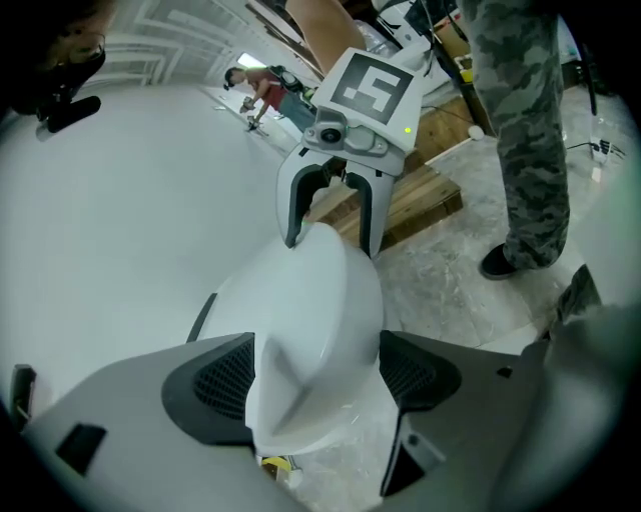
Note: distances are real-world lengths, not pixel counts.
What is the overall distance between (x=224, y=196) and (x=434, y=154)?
1429 mm

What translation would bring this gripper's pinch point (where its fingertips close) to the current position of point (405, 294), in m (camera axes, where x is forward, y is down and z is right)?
(0.433, 0.094, 0.331)

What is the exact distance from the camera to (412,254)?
604mm

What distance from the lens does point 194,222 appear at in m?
0.655

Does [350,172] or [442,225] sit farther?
[442,225]

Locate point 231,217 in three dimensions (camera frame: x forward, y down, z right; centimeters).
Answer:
(84.8, -24.9, -54.3)

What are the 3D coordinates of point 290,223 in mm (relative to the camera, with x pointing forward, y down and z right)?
(161, -37, -31)

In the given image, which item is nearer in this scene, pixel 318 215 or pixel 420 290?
pixel 420 290

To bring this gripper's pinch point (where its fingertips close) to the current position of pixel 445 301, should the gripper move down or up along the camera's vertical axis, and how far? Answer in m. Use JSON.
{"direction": "down", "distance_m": 0.098}

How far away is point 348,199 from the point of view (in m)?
0.914

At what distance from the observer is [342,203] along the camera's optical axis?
0.938m

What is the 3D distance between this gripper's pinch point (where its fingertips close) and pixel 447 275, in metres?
0.573

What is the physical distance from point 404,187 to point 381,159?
0.772 meters

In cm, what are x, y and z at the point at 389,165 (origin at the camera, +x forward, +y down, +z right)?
(11.7, -8.3, 6.3)

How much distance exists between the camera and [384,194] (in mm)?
126

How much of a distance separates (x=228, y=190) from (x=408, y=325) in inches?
49.57

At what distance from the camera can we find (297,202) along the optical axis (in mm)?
158

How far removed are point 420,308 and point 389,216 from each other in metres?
0.446

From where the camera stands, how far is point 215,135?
3.273 ft

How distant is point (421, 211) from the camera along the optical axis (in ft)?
1.865

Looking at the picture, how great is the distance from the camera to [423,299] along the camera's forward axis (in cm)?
48.0

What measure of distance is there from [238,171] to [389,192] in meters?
1.341

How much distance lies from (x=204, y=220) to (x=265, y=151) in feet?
4.277

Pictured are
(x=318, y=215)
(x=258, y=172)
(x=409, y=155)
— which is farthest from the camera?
(x=258, y=172)

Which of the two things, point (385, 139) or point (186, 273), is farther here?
point (186, 273)

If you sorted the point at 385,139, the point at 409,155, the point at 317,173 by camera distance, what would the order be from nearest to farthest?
the point at 385,139, the point at 317,173, the point at 409,155

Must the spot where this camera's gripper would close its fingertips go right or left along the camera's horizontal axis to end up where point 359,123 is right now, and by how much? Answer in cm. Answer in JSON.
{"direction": "right", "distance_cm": 2.5}
